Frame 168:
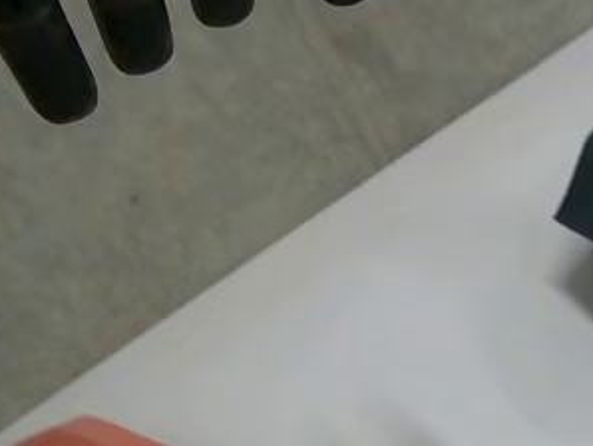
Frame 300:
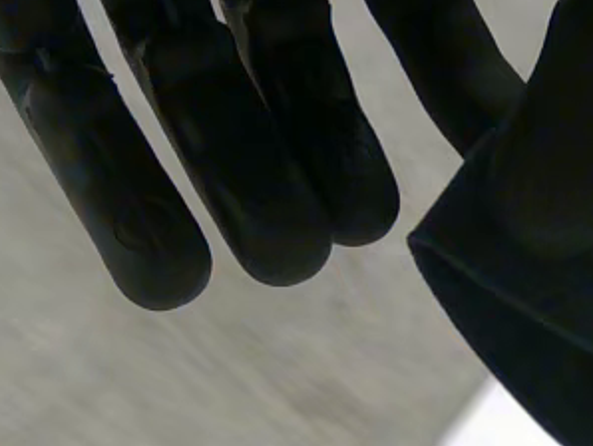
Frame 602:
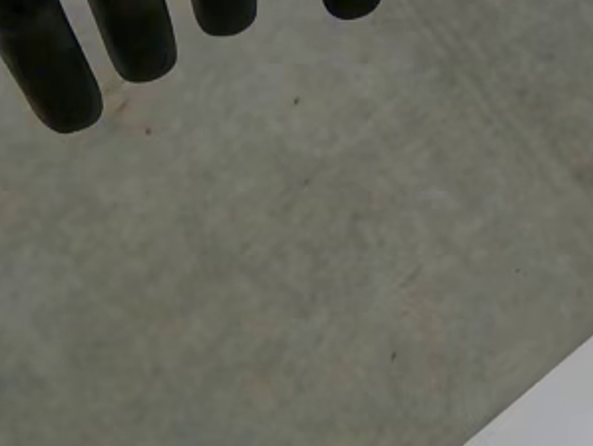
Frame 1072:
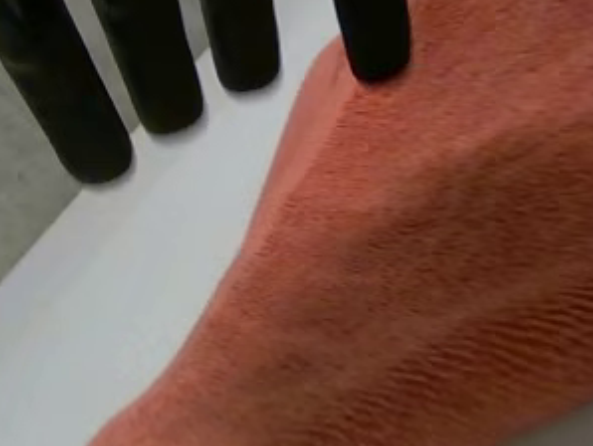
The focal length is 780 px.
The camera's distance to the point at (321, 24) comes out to 442 millimetres.
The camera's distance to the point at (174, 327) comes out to 287 millimetres.
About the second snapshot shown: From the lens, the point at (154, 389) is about 592 millimetres away.
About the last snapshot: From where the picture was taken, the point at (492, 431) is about 152 millimetres away.
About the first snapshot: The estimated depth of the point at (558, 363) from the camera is 314 millimetres.
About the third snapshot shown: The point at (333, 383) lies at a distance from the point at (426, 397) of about 82 millimetres.
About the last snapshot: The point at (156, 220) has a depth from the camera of 398 millimetres.
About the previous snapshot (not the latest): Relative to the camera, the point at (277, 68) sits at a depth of 660 millimetres.
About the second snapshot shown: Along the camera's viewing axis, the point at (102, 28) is 640 millimetres out.
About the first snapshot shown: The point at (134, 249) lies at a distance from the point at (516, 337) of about 414 millimetres.
